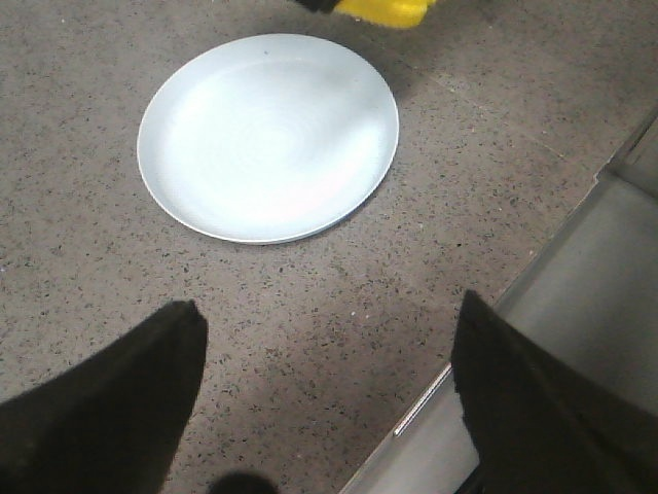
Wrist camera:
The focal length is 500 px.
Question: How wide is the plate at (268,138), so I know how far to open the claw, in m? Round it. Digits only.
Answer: 0.18

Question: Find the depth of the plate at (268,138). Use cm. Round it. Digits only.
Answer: 37

